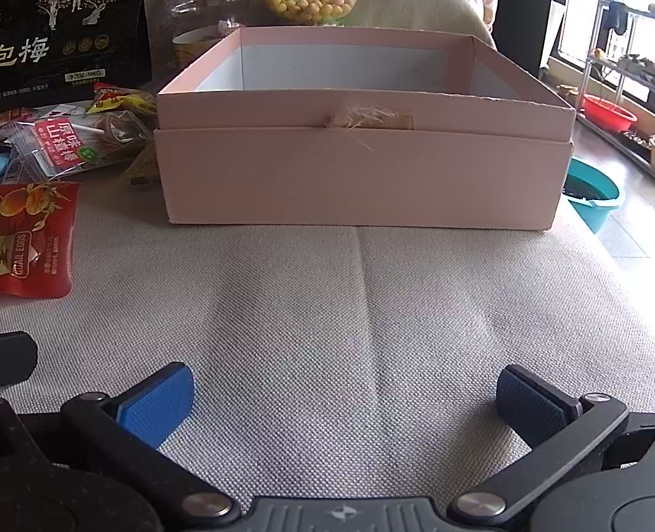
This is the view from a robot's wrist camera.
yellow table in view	no
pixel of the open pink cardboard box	(x=363, y=168)
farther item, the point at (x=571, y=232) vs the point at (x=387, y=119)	the point at (x=571, y=232)
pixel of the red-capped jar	no red-capped jar visible
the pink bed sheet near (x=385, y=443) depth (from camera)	pink bed sheet not found
